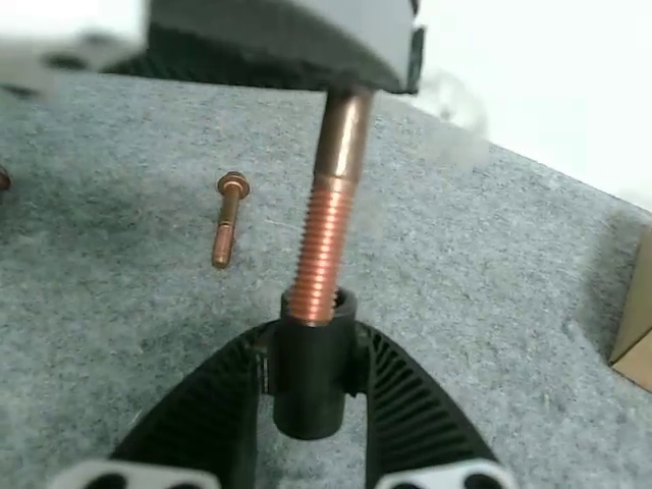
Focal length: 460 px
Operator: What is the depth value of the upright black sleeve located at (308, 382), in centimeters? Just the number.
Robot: 11.4
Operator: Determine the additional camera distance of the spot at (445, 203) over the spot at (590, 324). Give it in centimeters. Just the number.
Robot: 6.6
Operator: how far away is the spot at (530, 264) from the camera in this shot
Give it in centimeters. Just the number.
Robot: 31.5
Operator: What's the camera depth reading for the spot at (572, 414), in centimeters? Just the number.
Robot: 23.2
